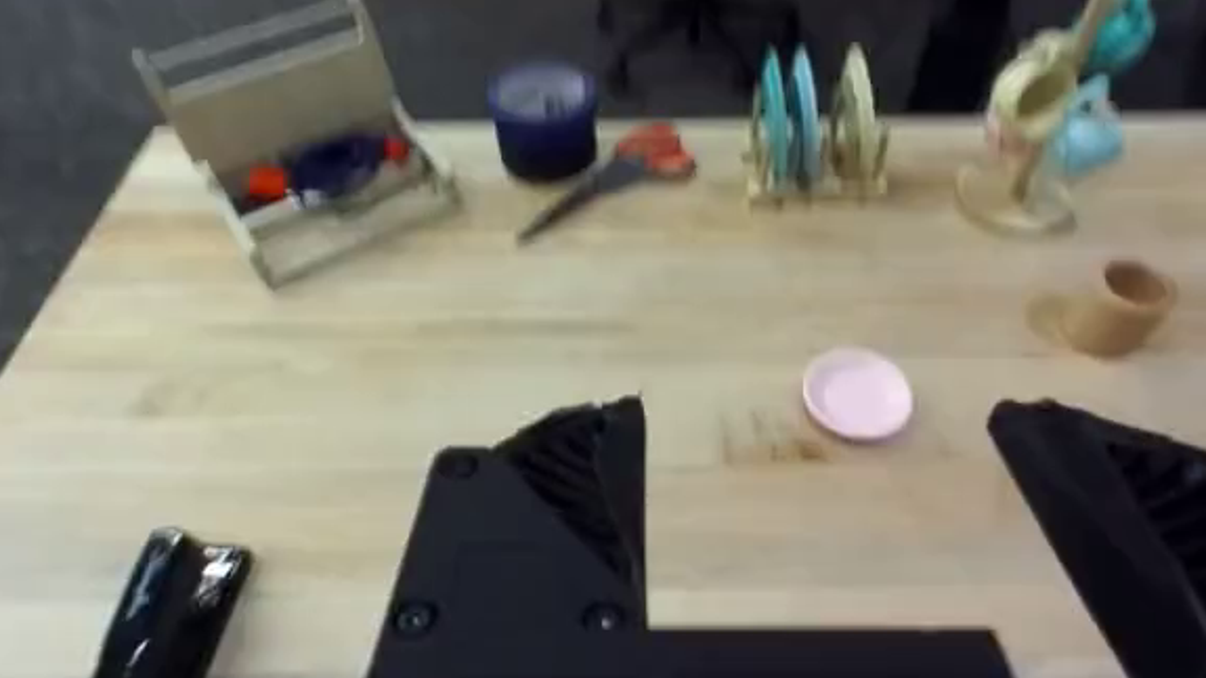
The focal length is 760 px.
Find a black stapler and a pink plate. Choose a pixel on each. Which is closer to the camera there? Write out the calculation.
Black stapler: pixel (162, 626), depth ≈ 42.0 cm
Pink plate: pixel (856, 395), depth ≈ 56.2 cm
Compare the depths: 42.0 < 56.2
Closer to the camera: black stapler
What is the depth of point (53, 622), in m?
0.470
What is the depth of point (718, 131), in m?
0.767
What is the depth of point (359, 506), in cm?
51.6
